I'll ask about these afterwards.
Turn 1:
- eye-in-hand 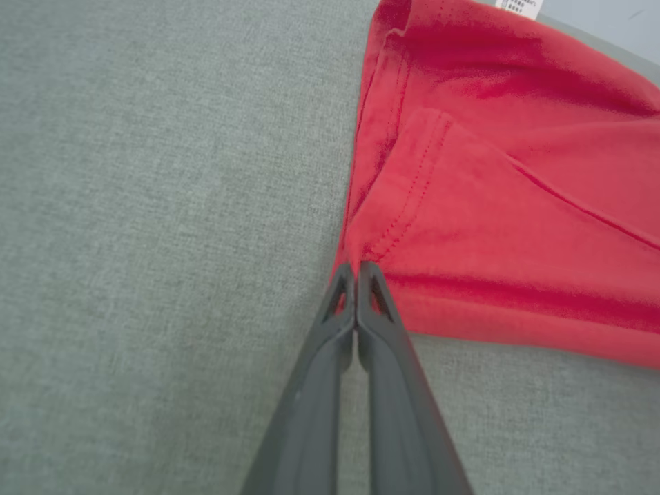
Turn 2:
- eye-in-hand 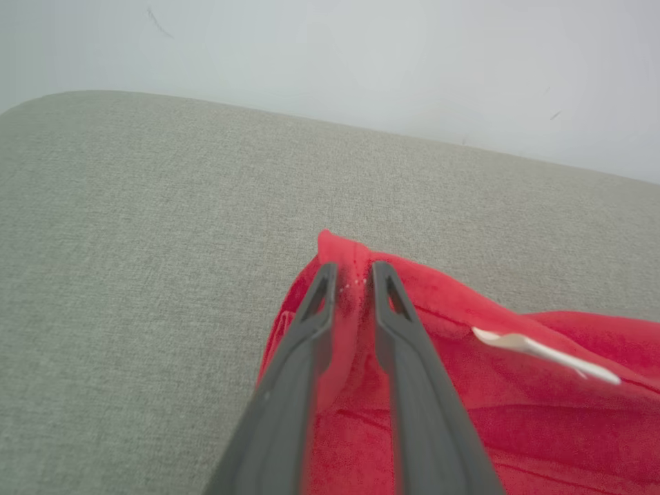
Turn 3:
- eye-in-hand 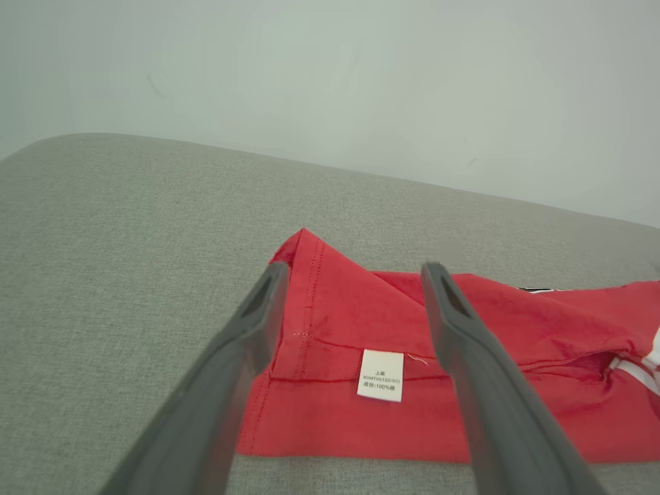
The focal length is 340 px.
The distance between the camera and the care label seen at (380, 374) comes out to 19.4 centimeters.
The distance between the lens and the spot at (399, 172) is 63.9 centimeters.
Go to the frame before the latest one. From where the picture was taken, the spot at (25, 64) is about 46.9 centimeters away.
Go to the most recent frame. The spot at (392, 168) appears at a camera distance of 63.5 centimeters.
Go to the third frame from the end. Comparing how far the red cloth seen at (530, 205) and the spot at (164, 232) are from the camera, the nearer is the spot at (164, 232).
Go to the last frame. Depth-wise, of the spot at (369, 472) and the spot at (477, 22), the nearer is the spot at (369, 472).
